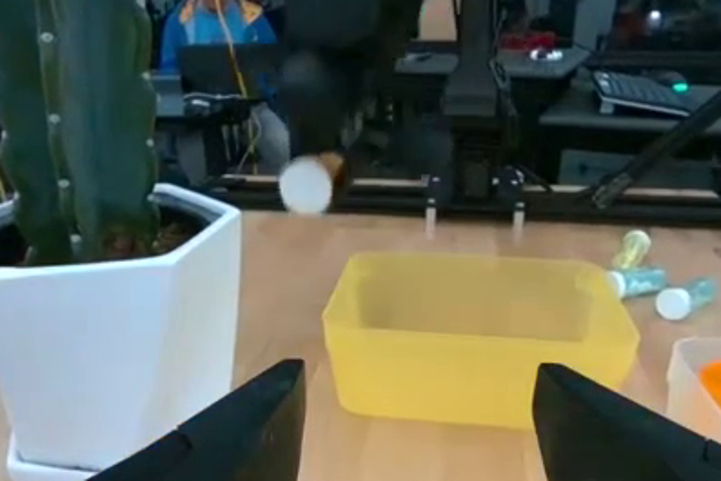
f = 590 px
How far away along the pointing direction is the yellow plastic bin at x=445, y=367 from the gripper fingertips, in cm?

21.8

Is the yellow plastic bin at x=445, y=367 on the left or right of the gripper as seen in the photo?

right

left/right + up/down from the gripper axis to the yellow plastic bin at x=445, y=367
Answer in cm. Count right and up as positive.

(3.5, -10.8)

